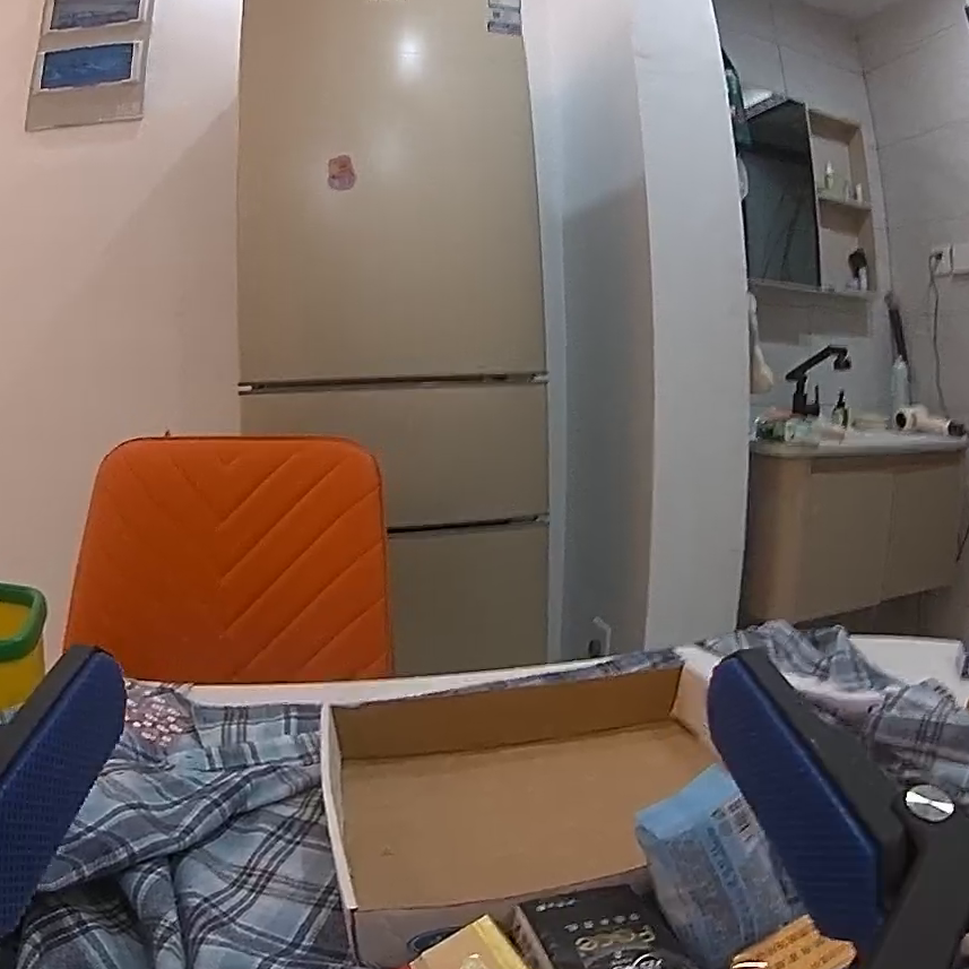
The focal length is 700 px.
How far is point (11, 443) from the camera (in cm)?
150.4
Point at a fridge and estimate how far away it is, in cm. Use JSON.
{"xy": [391, 304], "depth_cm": 111.9}
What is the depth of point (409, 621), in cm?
116.8
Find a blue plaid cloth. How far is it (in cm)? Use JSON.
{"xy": [184, 927], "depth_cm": 22.7}
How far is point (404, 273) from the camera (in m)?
1.118
